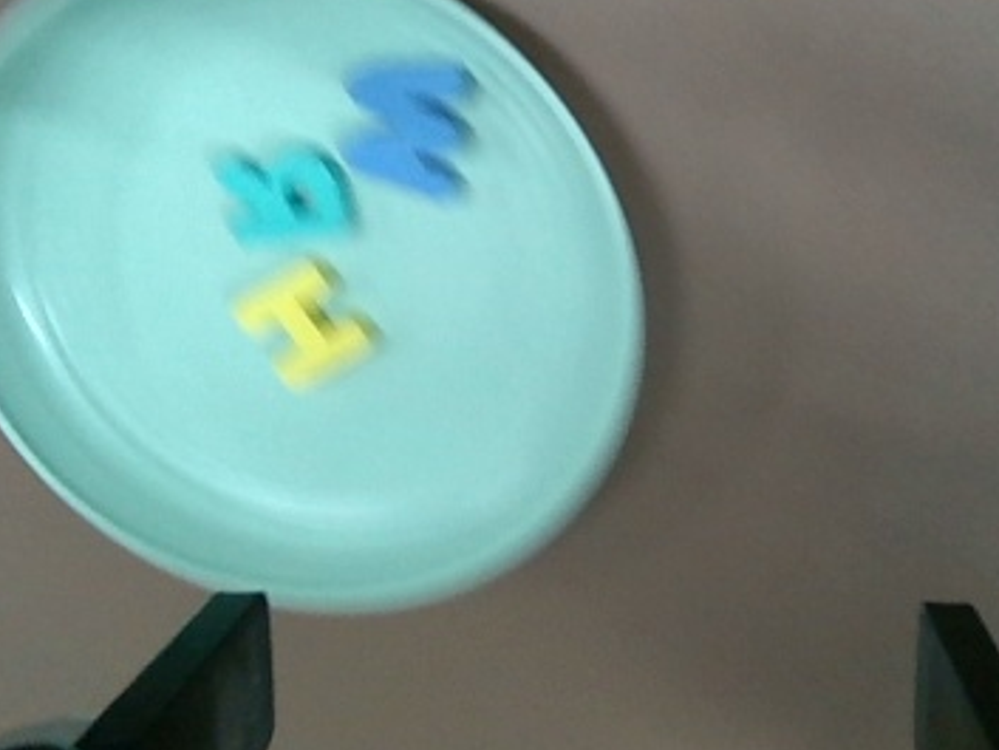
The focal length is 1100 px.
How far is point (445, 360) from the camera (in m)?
0.330
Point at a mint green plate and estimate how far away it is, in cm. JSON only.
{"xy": [151, 137], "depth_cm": 31.4}
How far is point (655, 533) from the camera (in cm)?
35.0
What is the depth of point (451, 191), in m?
0.310
